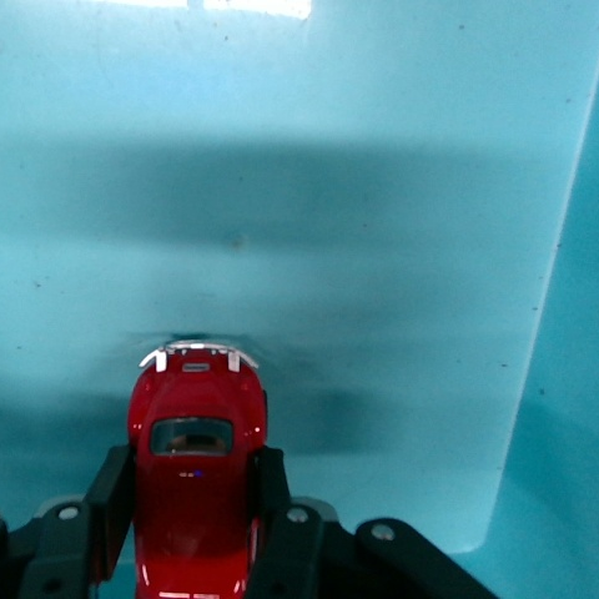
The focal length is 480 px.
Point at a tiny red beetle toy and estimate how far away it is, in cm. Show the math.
Pixel: (195, 481)
Edges: (136, 471), (253, 471)
Apparent size = 253 - 136 = 117 px
True size ≈ 3.5 cm
Depth = focal length * true size / apparent size = 480 * 3.5 / 117 = 14.4 cm
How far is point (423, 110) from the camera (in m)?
0.15
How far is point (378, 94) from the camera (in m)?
0.15
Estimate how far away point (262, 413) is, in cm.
15.9
